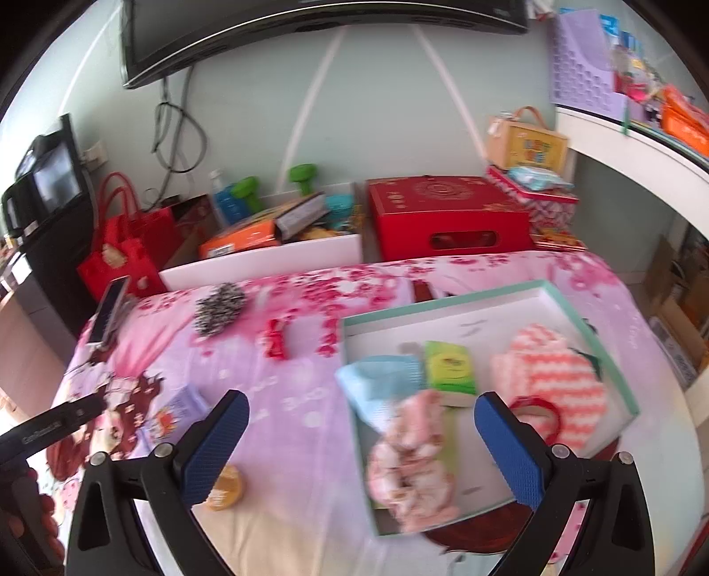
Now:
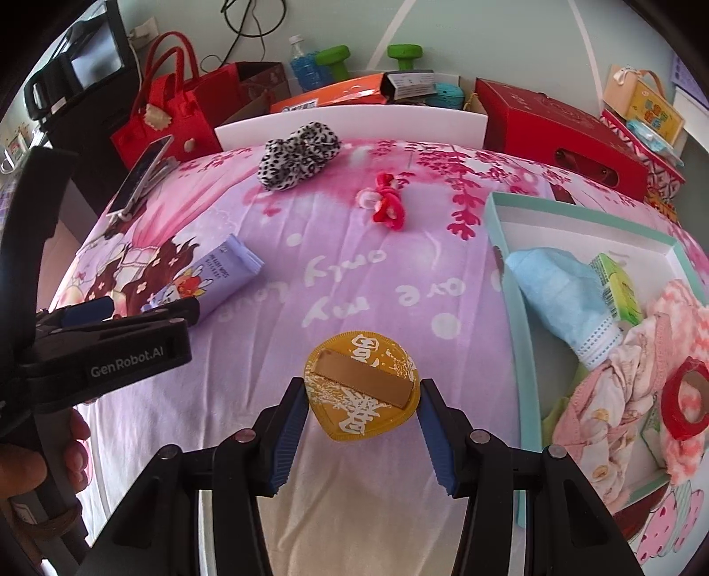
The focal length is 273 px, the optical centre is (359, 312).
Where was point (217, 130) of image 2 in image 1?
[162, 273]
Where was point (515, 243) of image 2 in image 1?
[362, 351]
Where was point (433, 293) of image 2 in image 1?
[305, 400]
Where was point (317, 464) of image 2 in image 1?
[248, 505]
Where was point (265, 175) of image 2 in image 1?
[199, 328]
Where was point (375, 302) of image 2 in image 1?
[271, 411]
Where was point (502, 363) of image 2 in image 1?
[351, 436]
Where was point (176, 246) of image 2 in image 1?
[148, 378]
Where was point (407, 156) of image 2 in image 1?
[295, 292]
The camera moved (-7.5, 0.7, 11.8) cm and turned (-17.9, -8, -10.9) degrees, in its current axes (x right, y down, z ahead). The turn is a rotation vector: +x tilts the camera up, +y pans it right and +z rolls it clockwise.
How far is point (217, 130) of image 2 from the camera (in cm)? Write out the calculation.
Same point in image 1: (162, 273)
Lens distortion: too large to triangulate
Depth: about 32.8 cm
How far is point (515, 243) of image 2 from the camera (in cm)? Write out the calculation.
Same point in image 1: (362, 351)
Lens distortion: too large to triangulate
Depth: about 19.3 cm
